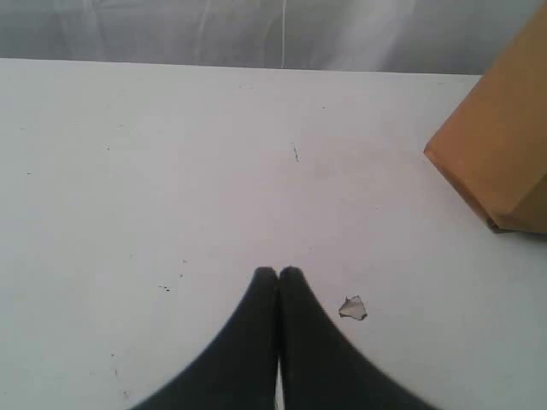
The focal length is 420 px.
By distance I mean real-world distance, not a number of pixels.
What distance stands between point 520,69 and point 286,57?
0.473m

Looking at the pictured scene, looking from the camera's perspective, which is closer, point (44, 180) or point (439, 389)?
point (439, 389)

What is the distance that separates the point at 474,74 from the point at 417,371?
66.8 centimetres

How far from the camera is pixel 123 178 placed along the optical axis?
421mm

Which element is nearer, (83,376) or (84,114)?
(83,376)

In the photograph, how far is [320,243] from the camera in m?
0.364

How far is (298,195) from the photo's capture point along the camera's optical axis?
1.373ft

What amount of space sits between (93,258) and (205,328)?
0.365 ft

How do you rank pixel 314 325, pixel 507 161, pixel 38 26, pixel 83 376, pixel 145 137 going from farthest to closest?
pixel 38 26, pixel 145 137, pixel 507 161, pixel 83 376, pixel 314 325

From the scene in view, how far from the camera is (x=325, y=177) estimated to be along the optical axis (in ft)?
1.475

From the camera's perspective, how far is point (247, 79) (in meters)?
0.666

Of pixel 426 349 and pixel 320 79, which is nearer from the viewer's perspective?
pixel 426 349

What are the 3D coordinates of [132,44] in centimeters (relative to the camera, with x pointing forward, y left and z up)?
(73.3, 24.0, 24.4)

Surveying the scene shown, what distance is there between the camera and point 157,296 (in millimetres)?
303

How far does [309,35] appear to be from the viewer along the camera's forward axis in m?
0.754

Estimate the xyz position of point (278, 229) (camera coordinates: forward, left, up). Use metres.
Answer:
(0.374, -0.005, -0.039)

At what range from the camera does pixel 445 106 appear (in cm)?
63.0

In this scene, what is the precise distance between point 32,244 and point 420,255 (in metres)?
0.317

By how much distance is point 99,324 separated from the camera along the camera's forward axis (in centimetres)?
28.1

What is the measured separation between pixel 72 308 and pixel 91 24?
1.858ft

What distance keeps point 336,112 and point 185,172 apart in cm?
25.0

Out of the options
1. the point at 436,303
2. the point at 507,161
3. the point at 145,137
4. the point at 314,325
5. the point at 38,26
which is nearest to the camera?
the point at 314,325

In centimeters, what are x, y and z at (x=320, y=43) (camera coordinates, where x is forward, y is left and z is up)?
(76.4, -8.7, 25.7)
